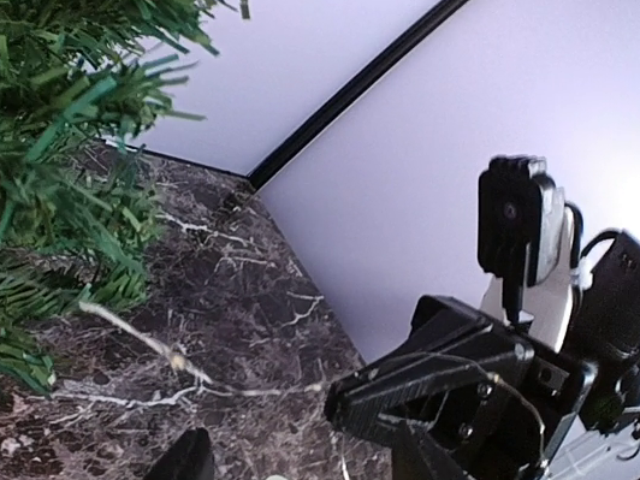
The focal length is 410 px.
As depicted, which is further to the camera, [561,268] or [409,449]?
[561,268]

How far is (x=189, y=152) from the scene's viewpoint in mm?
729

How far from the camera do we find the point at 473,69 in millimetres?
740

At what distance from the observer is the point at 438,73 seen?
77.3 centimetres

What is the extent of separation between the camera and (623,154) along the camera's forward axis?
1.967 feet

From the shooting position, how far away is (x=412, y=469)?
0.273ft

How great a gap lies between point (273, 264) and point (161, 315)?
0.30m

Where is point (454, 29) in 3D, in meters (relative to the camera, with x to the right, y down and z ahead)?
(0.287, -0.437, 0.759)

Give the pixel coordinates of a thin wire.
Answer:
(177, 360)

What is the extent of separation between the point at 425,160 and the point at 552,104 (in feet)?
0.92

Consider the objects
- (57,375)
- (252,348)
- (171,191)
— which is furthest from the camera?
(171,191)

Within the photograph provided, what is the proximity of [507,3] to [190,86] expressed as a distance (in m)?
0.66

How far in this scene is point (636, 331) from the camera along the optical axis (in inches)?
7.20

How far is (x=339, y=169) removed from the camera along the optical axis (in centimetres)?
86.4

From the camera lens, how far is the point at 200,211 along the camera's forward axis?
2.062 ft

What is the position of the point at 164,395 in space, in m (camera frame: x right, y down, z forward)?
(-0.148, 0.151, 0.359)

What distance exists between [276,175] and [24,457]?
794 mm

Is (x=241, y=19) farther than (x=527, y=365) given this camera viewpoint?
Yes
